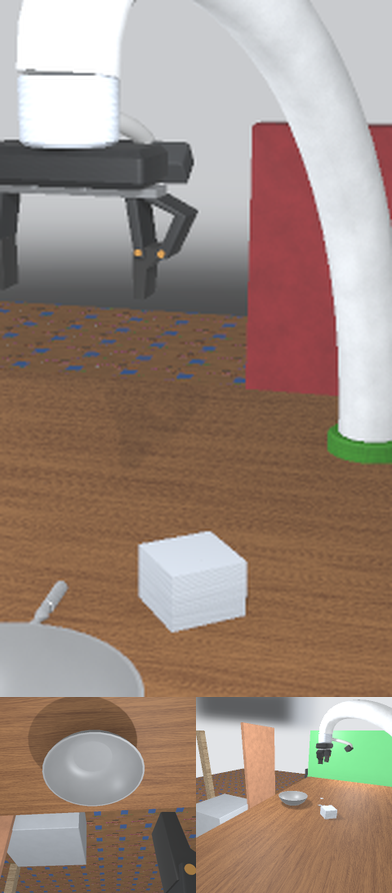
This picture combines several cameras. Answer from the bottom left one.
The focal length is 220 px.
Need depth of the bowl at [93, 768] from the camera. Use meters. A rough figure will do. 0.4 m, roughly.
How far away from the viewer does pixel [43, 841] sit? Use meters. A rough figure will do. Close to 1.4 m.
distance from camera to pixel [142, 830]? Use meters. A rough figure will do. The camera is 2.1 m from pixel [142, 830].
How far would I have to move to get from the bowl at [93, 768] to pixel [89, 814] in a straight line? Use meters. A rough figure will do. Looks like 1.5 m.
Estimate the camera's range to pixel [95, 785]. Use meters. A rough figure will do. The depth is 0.4 m.
